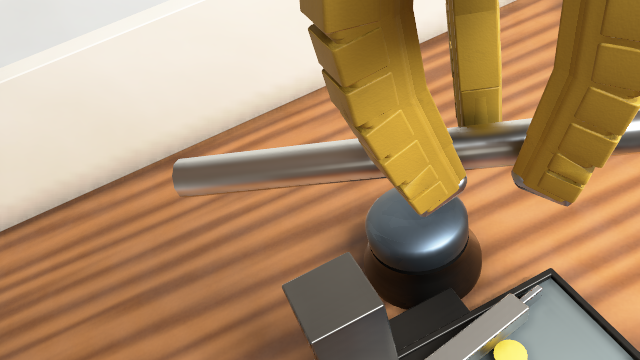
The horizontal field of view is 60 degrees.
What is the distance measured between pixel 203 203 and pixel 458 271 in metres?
0.32

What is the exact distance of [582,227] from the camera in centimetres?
51.3

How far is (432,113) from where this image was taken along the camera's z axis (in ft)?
0.53

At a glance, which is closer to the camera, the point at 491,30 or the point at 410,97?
the point at 410,97

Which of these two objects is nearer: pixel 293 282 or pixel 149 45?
pixel 293 282

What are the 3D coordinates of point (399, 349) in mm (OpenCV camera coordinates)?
(64, 137, 444)

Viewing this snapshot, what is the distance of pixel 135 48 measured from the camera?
64.5 centimetres

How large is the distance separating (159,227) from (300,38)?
0.30 m

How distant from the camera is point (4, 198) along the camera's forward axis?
2.247 ft

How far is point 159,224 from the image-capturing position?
25.61 inches

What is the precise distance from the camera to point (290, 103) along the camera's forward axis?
0.77 m

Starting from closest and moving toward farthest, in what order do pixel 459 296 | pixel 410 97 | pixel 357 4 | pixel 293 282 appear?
pixel 357 4 < pixel 410 97 < pixel 293 282 < pixel 459 296

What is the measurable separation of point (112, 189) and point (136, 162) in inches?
1.83

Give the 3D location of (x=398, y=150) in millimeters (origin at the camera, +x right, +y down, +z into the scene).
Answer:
(23, -9, 162)

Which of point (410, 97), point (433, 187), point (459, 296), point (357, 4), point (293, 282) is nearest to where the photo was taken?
point (357, 4)

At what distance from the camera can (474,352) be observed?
40.8cm

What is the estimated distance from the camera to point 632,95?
0.451 feet

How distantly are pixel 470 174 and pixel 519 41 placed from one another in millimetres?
268

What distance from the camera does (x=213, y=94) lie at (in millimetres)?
719

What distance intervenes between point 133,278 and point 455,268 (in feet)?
1.12

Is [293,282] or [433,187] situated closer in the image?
[433,187]

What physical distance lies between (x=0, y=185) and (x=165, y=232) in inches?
8.72

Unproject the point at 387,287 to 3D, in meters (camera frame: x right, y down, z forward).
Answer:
(0.061, 0.096, 0.493)
